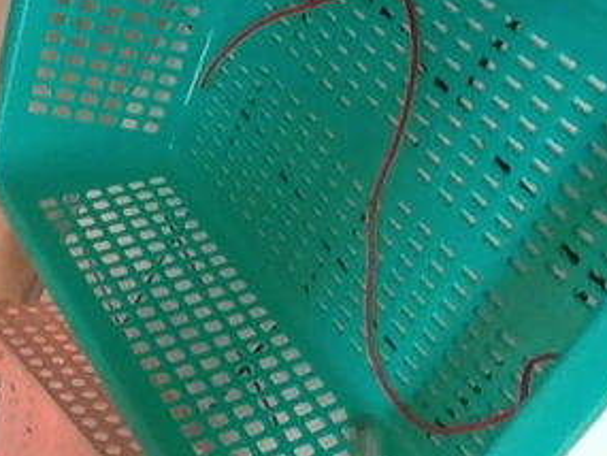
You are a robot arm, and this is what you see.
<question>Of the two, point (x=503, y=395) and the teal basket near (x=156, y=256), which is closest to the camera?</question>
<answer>Point (x=503, y=395).</answer>
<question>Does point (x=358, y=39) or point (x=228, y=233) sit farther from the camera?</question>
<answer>Point (x=228, y=233).</answer>
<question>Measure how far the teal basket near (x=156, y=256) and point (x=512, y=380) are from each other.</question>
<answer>Roughly 203 millimeters.</answer>
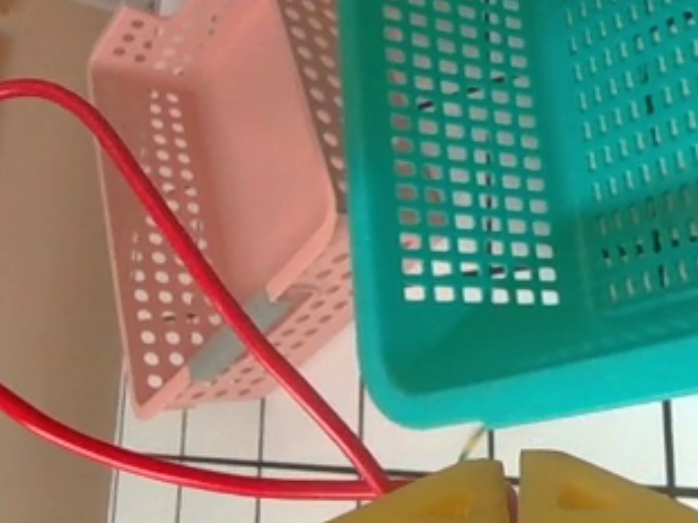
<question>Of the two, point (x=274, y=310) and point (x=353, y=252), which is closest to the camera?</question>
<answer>Point (x=353, y=252).</answer>
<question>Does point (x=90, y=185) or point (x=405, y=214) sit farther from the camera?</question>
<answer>Point (x=90, y=185).</answer>
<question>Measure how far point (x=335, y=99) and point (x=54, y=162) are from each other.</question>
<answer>Roughly 430 millimeters.</answer>
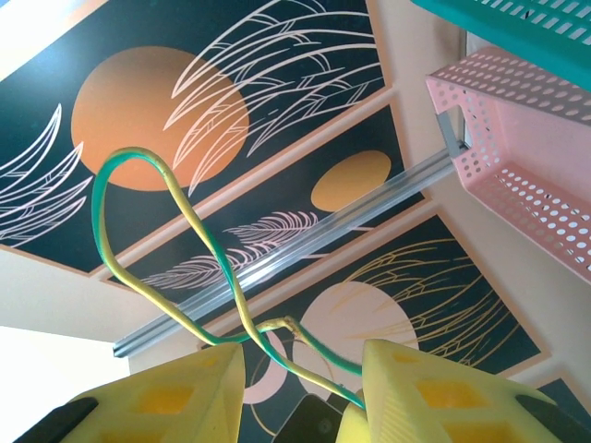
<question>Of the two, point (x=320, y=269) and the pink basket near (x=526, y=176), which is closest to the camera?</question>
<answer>The pink basket near (x=526, y=176).</answer>
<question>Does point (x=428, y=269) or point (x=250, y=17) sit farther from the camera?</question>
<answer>Point (x=428, y=269).</answer>
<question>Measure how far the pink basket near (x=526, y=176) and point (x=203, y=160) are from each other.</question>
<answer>Roughly 480 millimeters.</answer>
